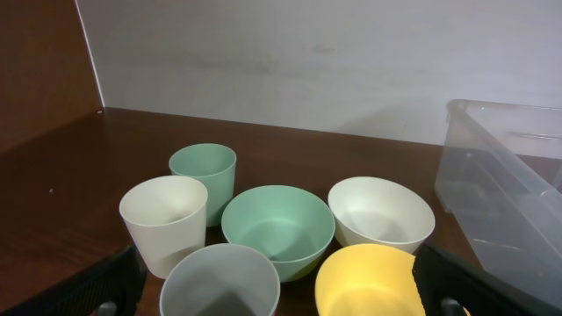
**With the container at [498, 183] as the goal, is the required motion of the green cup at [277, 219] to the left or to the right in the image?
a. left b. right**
b

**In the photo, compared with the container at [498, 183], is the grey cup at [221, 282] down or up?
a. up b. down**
b

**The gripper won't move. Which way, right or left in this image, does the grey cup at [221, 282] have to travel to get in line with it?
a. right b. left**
a

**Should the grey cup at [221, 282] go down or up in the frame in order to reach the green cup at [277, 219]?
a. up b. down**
a

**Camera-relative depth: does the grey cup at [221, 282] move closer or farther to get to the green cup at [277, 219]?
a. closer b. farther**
b

